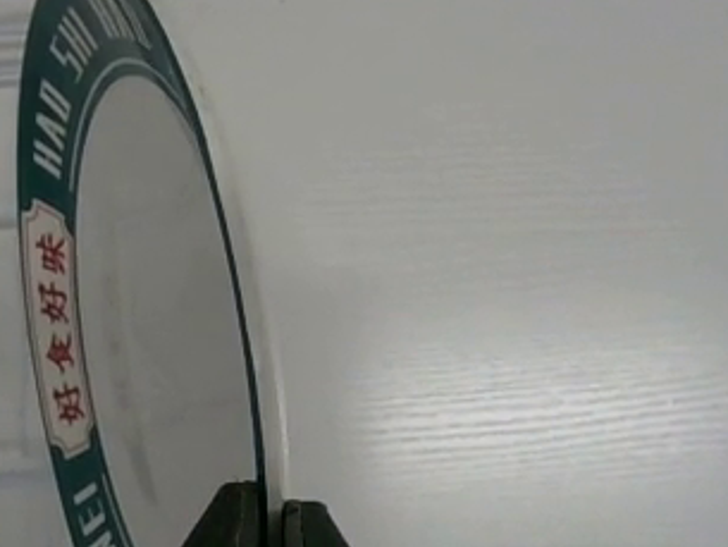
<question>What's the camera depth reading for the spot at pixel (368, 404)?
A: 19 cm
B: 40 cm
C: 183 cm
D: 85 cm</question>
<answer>B</answer>
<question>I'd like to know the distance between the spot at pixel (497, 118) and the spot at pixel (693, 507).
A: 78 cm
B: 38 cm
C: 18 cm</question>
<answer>C</answer>
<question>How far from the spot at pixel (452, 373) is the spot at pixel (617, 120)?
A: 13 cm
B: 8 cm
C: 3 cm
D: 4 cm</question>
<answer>A</answer>
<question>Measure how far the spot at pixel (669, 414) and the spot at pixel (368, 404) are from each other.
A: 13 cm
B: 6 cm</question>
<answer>A</answer>
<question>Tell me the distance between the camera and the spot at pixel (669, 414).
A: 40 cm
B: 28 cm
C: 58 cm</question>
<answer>A</answer>
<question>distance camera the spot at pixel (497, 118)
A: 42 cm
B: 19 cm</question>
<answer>A</answer>
